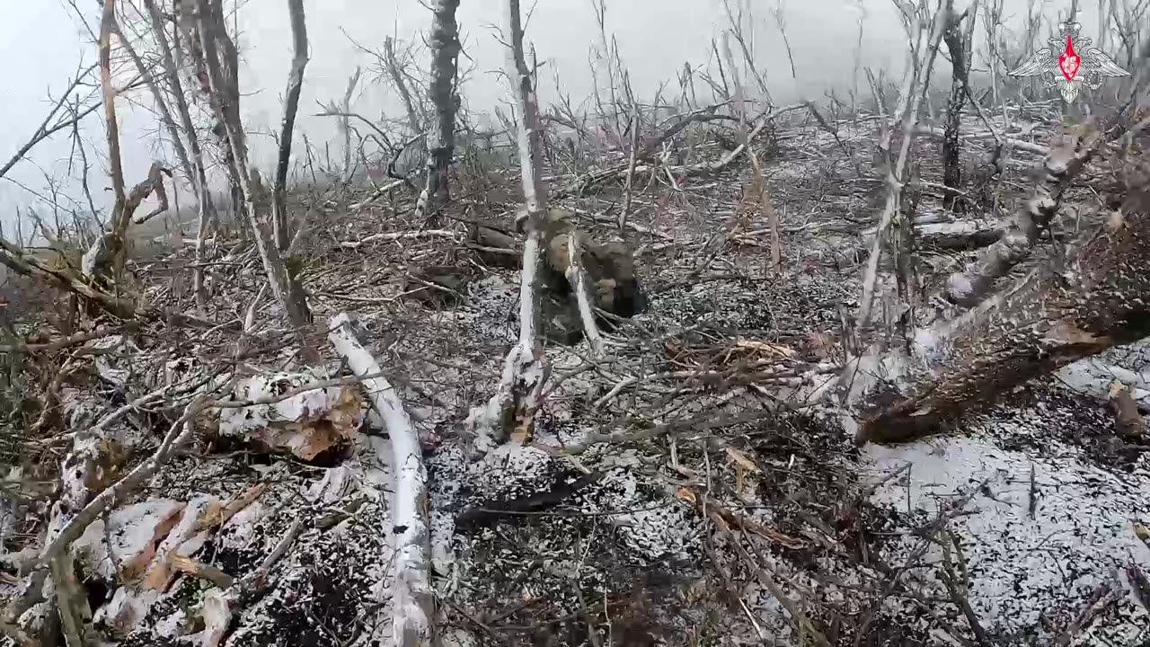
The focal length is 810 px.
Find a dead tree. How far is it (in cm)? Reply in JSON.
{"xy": [1028, 219], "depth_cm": 310.4}
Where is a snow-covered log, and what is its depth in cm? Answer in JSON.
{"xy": [403, 492], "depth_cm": 312.4}
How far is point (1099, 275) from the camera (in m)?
2.85
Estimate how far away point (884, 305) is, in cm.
350.0
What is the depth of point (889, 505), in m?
3.21
